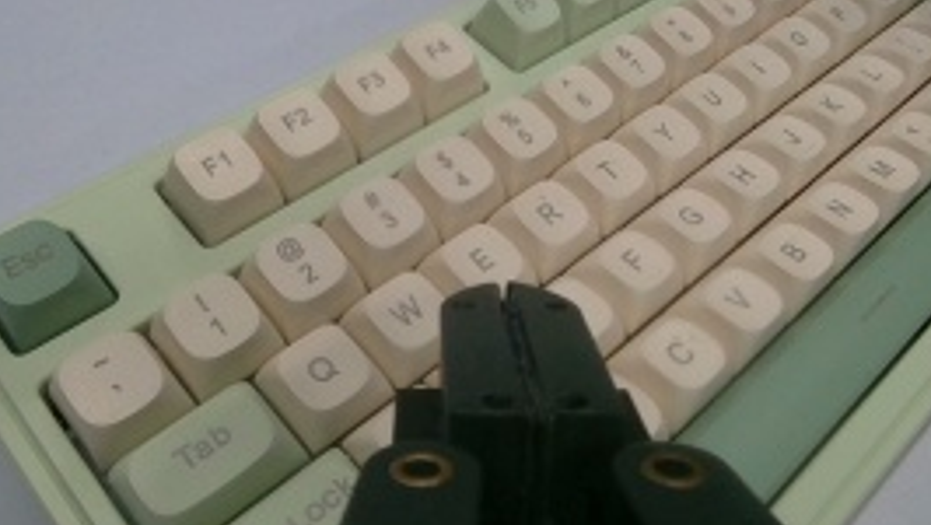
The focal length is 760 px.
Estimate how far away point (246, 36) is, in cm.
22.8
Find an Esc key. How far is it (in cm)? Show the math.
Pixel: (40, 281)
Opposite edges: (8, 233), (67, 328)
Span in pixels = sqrt((67 - 8)^2 + (328 - 233)^2) = 112 px
Physical span ≈ 1.9 cm
Depth = focal length * physical span / span in pixels = 760 * 1.9 / 112 = 12.9 cm
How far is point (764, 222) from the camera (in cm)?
16.8
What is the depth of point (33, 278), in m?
0.129
